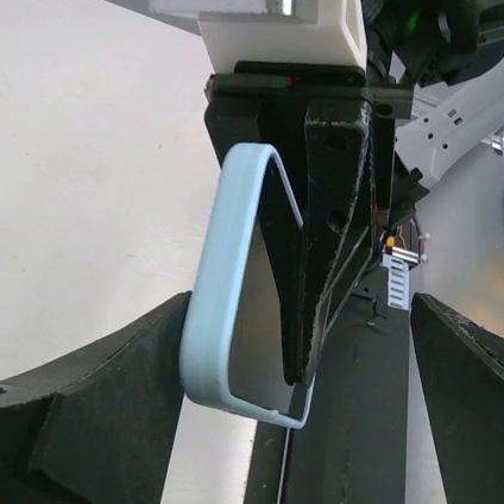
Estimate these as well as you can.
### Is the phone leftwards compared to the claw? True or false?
True

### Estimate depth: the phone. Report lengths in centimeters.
11.3

